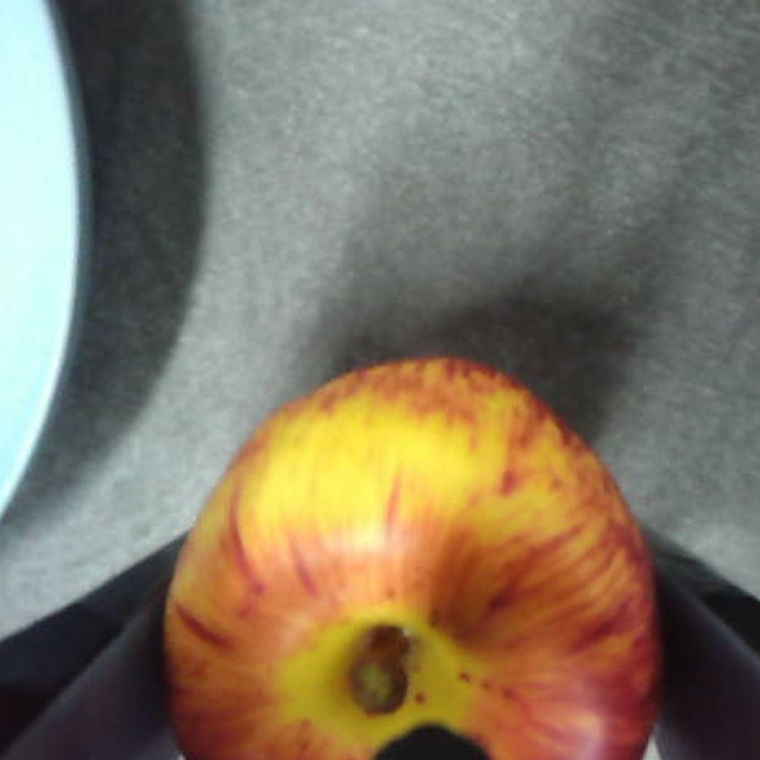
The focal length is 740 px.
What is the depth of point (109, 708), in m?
0.09
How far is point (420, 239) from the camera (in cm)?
14.1
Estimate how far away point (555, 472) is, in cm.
8.9
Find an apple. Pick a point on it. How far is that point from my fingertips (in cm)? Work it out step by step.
Where the fingertips would meet: pixel (418, 535), depth ≈ 13.4 cm
Apple: pixel (415, 555), depth ≈ 8.2 cm
Forward = object depth - fingertip depth = 8.2 - 13.4 = -5.2 cm
Right of the fingertips ≈ 0.0 cm
Down from the fingertips ≈ -0.8 cm
Total distance = √(forward² + right² + down²) = √((-5.2)² + 0.0² + (-0.8)²) = 5.3 cm
